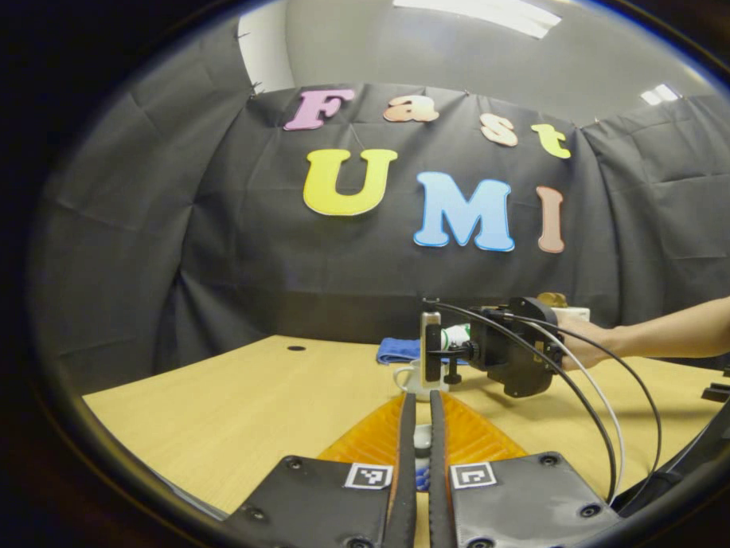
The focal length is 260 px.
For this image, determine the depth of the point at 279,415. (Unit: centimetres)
31 cm
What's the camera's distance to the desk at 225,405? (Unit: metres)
0.31 m
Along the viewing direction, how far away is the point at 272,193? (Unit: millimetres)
897 mm
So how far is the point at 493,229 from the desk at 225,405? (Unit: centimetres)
94 cm
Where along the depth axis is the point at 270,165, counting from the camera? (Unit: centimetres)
92 cm
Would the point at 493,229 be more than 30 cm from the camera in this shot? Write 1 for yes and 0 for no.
1
